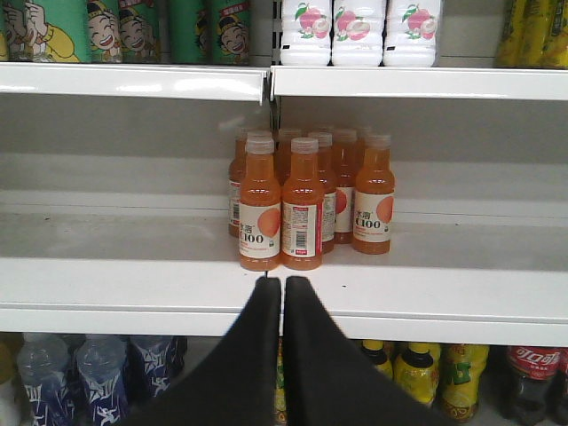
which of the surface at (303, 123) and the surface at (173, 396) does the camera see from farther away
The surface at (303, 123)
Q: distance between the surface at (303, 123) and the surface at (467, 125) in inches?
11.9 inches
So how far is the surface at (60, 168) from the surface at (173, 396) in inches?
35.4 inches
I'd like the distance from the camera to the surface at (467, 125). Give it in inches.
32.1 inches
In this image, is the surface at (138, 109) over 50 inches away from the camera?
No
Find the distance between the surface at (60, 168) and the camera. Give it in inches.
33.8 inches
What is the Euclidean distance between the surface at (138, 109) and the surface at (495, 358) in inches?
31.6 inches
